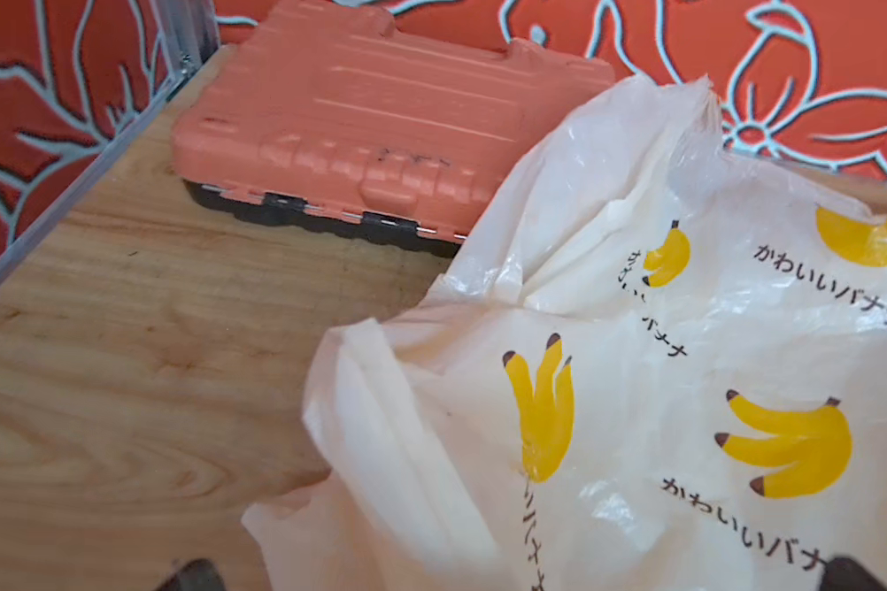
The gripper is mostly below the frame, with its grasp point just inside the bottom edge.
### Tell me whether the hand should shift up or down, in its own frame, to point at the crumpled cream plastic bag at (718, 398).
In the gripper's own frame, pointing straight at the crumpled cream plastic bag at (718, 398) requires the gripper to move down.

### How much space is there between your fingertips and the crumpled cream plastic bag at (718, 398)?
The crumpled cream plastic bag at (718, 398) is 212 mm away.

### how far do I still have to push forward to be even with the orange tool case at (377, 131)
288 mm more.

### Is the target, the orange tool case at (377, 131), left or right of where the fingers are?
Left, I think.

